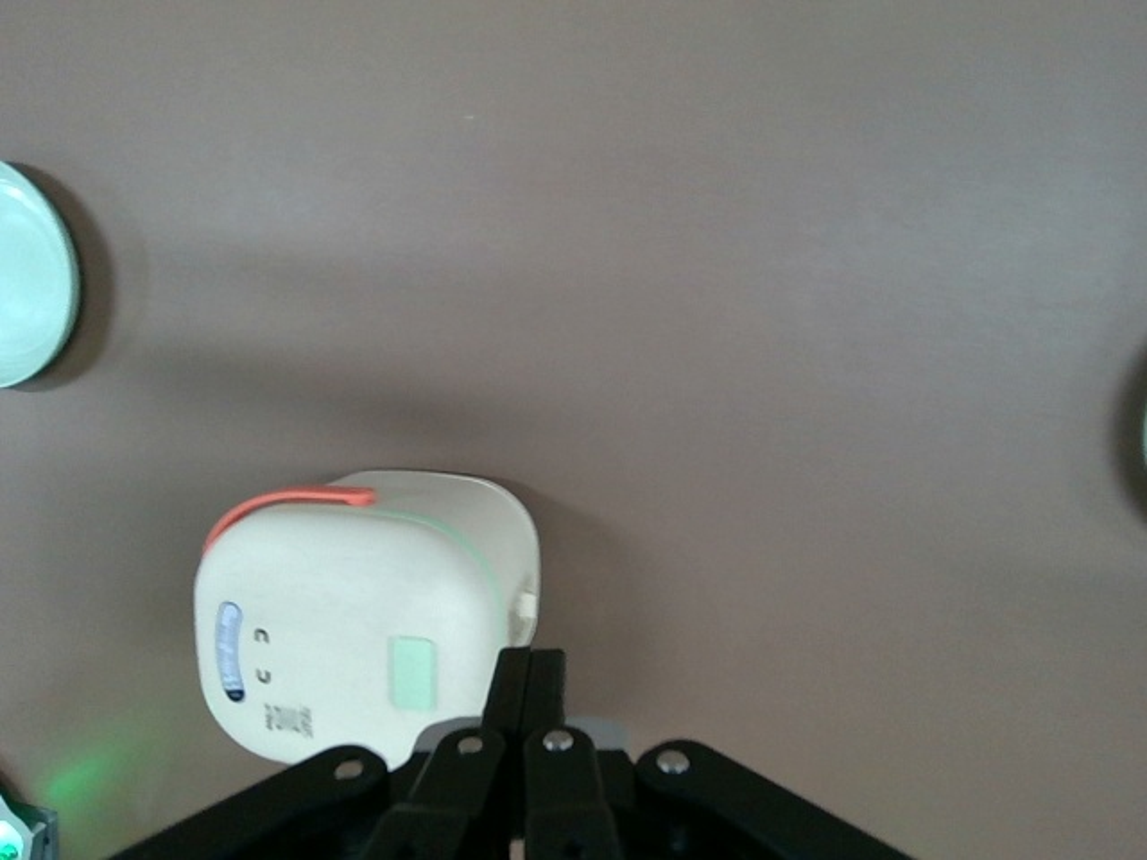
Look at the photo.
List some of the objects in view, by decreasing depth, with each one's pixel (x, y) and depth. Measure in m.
1. mint green plate: [38, 264]; 0.568 m
2. white toy toaster: [370, 610]; 0.383 m

